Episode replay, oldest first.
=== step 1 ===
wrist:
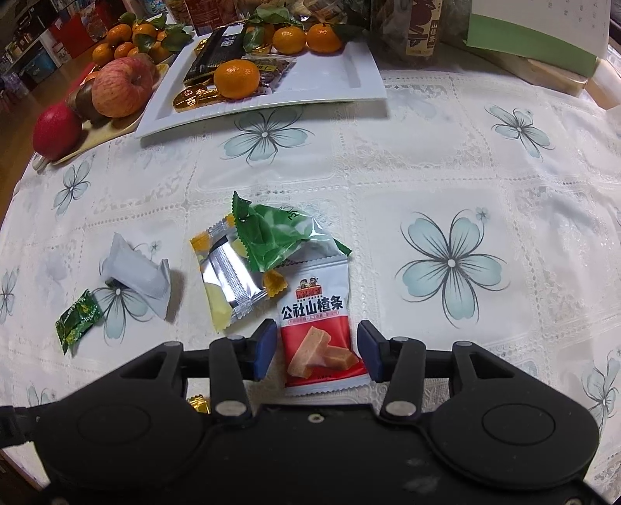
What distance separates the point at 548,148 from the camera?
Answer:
8 in
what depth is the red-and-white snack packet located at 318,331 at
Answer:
6 in
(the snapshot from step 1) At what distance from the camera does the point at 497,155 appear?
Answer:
8 in
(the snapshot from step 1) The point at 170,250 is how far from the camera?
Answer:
8 in
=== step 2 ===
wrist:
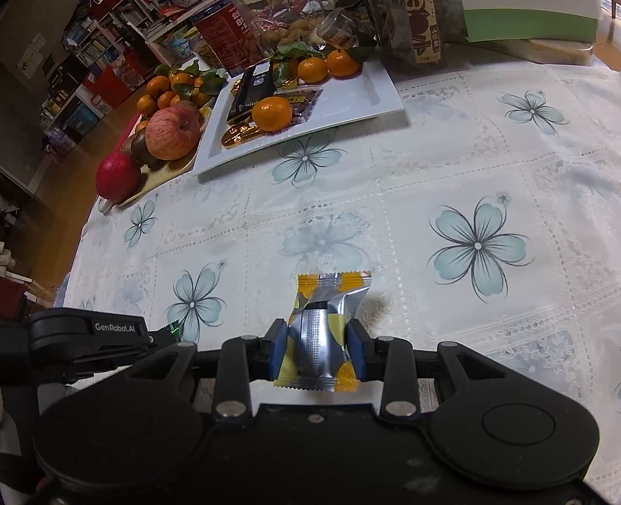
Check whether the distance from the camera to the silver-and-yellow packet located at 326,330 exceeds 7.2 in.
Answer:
no
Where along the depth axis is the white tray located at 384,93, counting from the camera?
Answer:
10 in
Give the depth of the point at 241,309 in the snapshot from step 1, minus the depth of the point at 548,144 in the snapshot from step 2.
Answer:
-1 in
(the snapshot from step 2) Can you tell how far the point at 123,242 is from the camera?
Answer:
14 in
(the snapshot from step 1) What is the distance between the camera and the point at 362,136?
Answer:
9 in
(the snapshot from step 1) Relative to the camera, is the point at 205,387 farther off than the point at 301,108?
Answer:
no
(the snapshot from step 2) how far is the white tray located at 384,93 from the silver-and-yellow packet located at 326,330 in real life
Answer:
10 in
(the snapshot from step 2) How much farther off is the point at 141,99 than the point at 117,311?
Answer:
5 in
